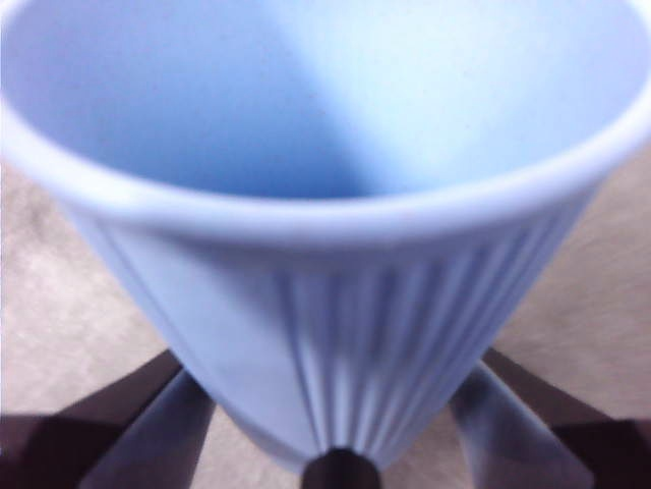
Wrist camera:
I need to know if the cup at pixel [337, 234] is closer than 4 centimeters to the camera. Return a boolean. false
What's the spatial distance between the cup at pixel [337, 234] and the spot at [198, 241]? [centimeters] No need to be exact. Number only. 2
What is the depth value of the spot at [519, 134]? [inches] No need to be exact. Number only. 3
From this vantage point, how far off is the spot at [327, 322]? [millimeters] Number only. 72
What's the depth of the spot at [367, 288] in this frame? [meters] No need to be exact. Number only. 0.07
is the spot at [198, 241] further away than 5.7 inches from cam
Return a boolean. false
